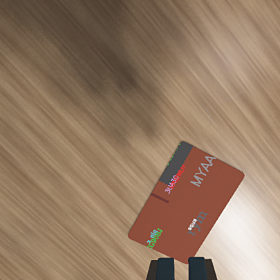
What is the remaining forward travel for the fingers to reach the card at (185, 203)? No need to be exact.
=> That'd be 8 centimeters.
